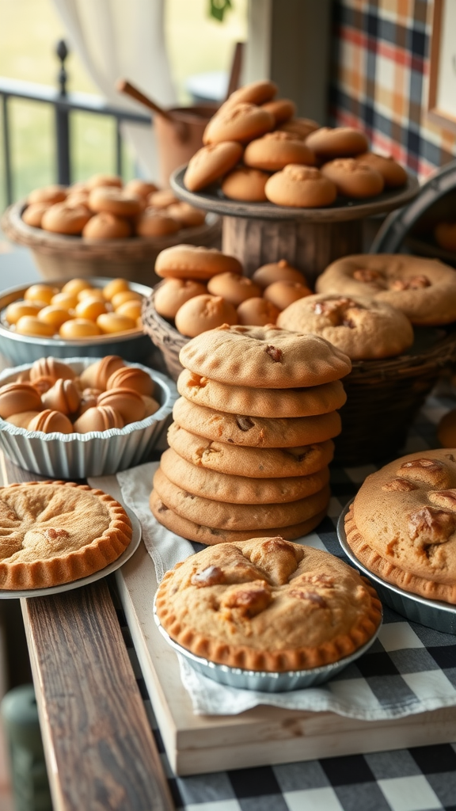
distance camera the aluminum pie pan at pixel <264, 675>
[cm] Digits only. 93.1
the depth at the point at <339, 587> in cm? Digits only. 98.4
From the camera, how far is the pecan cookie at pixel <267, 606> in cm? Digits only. 96.1
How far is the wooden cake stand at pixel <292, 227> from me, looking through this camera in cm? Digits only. 130.4
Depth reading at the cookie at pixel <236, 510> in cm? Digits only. 109.4
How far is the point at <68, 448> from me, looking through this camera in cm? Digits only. 118.6
